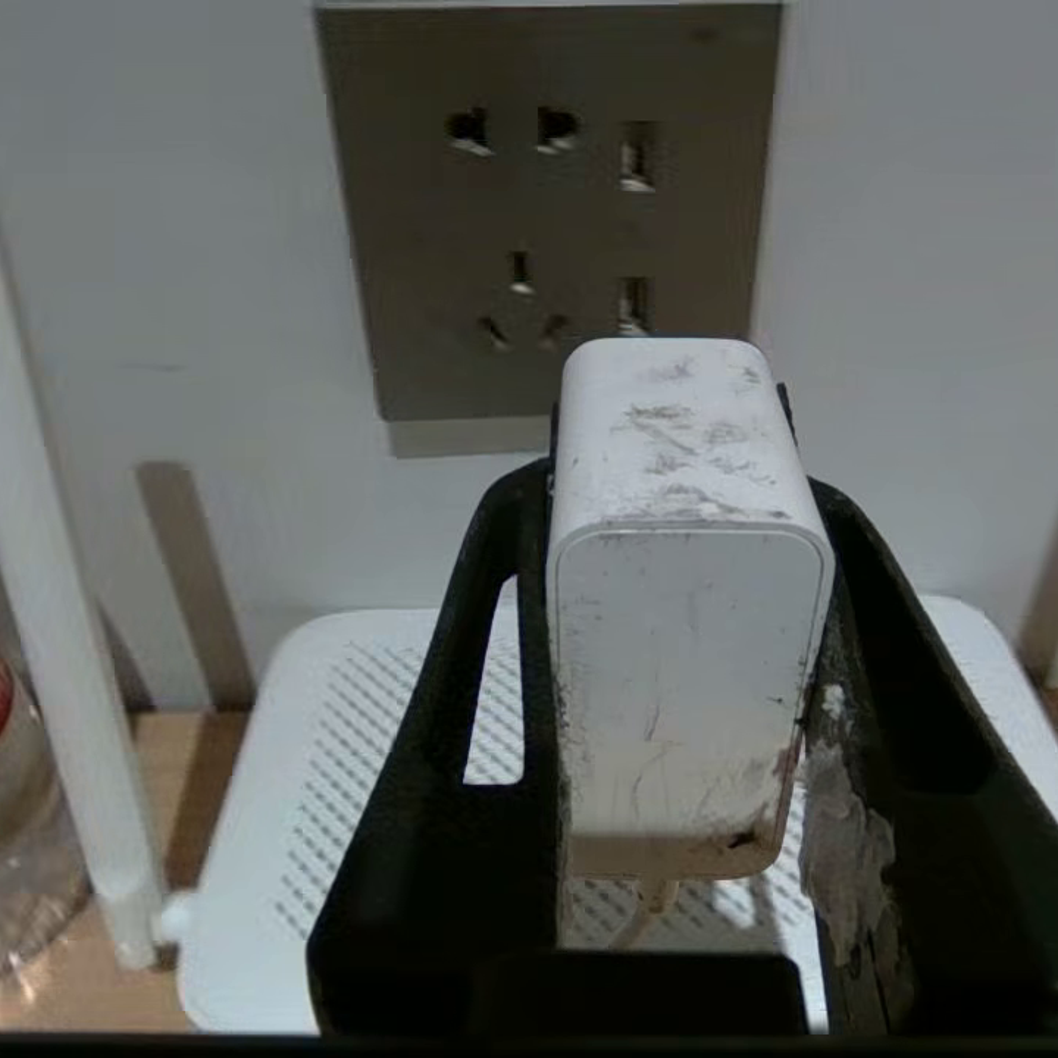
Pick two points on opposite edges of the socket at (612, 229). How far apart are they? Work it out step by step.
Real size ≈ 8.8 cm
Edges: (348, 233), (761, 228)
Size in pixels = √((761 − 348)² + (233 − 228)²) = 413 px
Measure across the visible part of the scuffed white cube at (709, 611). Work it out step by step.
Real size ≈ 2.9 cm
Edges: (547, 611), (829, 611)
Size in pixels = 829 − 547 = 282 px
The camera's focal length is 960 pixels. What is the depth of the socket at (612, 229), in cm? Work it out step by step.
Depth = focal length × real size / size in pixels = 960 × 8.8 / 413 = 20.5 cm
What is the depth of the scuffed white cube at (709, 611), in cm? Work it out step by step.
Depth = focal length × real size / size in pixels = 960 × 2.9 / 282 = 9.9 cm
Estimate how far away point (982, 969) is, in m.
0.067
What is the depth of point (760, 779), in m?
0.112
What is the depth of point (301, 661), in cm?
27.5
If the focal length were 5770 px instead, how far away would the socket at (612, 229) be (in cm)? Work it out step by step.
Depth = focal length × real size / size in pixels = 5770 × 8.8 / 413 = 122.9 cm
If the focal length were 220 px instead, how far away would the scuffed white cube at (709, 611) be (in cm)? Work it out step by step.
Depth = focal length × real size / size in pixels = 220 × 2.9 / 282 = 2.3 cm
